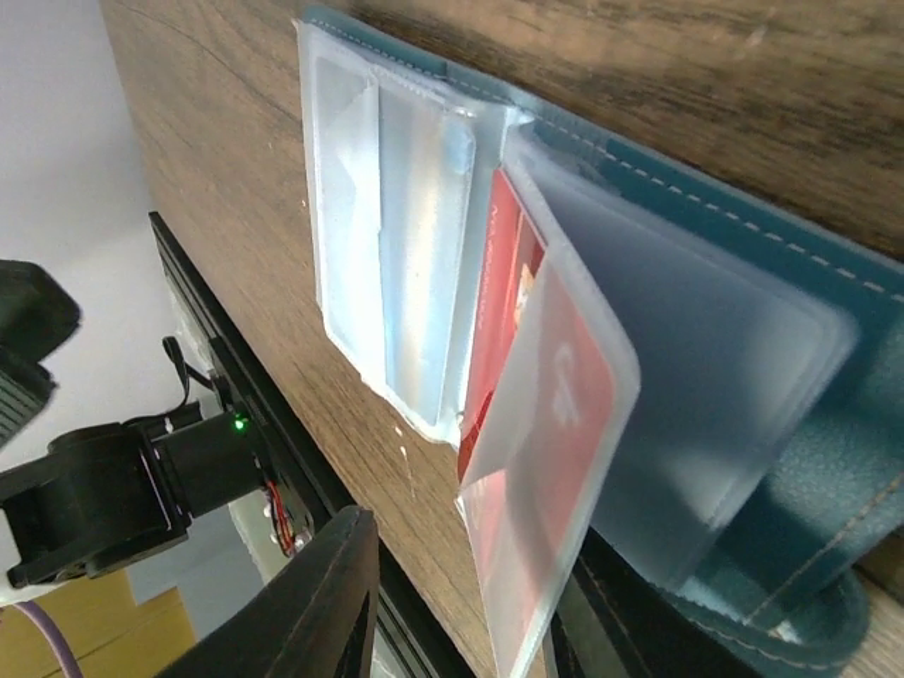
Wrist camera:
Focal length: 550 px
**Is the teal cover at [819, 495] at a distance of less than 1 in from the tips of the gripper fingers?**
No.

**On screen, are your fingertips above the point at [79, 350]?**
No.

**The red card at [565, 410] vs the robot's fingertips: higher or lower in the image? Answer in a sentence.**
The red card at [565, 410] is higher in the image.

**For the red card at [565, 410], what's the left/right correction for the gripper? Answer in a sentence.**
The left/right displacement of the red card at [565, 410] relative to the tool tip is 0.013 m to the right.

